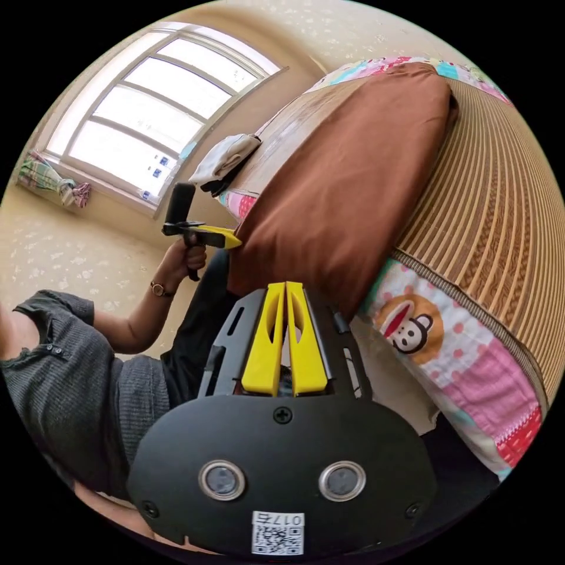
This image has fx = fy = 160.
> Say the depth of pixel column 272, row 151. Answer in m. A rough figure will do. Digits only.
0.42
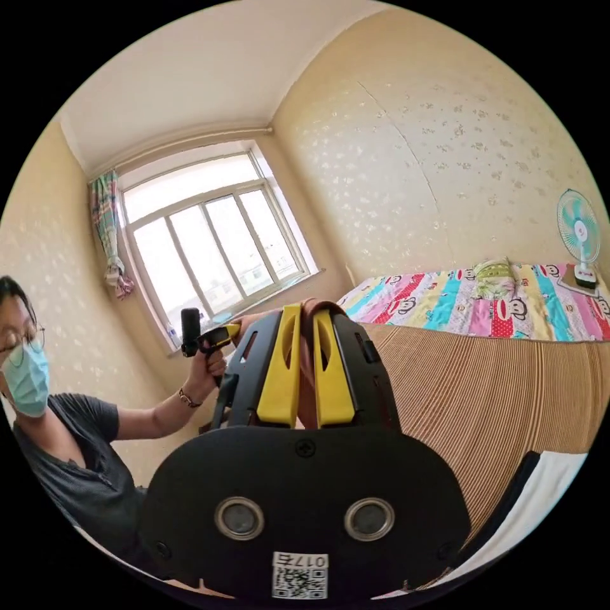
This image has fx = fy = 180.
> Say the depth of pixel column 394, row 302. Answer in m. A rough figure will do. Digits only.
1.13
